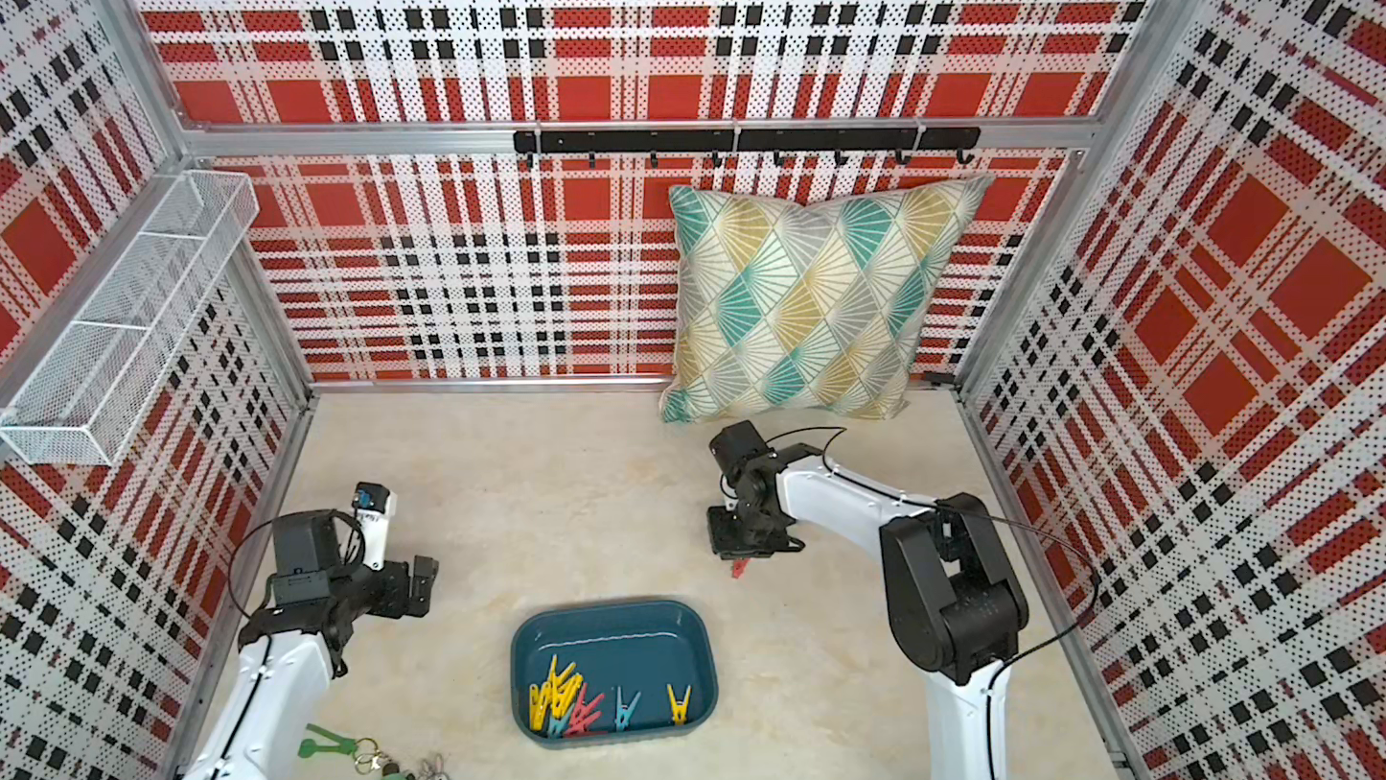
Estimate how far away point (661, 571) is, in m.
1.029
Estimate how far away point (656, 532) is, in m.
1.058
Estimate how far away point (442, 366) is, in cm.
128.4
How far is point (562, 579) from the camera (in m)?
0.998
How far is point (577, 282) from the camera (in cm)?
114.2
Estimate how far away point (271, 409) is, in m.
1.209
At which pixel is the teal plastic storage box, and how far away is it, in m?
(667, 641), 0.933 m
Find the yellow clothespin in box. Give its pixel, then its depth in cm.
(556, 695), 86.7 cm
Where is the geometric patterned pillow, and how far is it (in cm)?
(816, 306), 95.6 cm
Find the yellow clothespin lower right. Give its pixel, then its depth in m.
(679, 708), 0.866 m
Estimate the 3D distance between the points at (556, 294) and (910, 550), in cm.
76.0
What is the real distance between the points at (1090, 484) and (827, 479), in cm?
53.0
